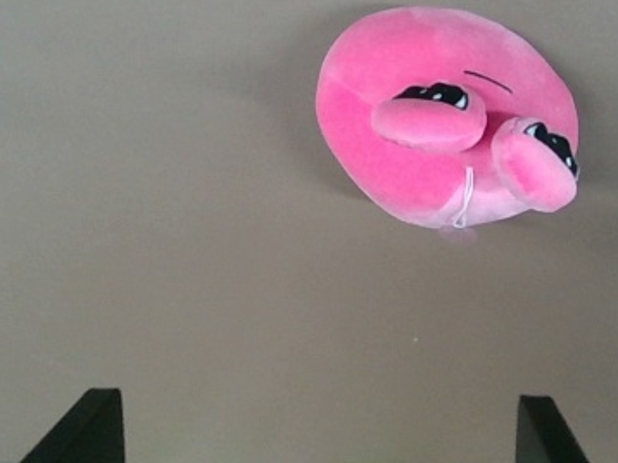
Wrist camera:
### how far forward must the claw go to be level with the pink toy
208 millimetres.

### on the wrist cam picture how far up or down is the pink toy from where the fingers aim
Up 81 millimetres.

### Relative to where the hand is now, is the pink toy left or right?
Right.

